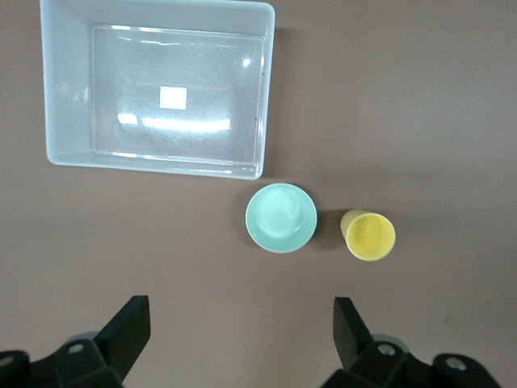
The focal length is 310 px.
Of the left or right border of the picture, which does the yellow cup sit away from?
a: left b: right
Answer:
a: left
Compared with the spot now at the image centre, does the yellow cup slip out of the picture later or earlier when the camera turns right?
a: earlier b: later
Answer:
b: later
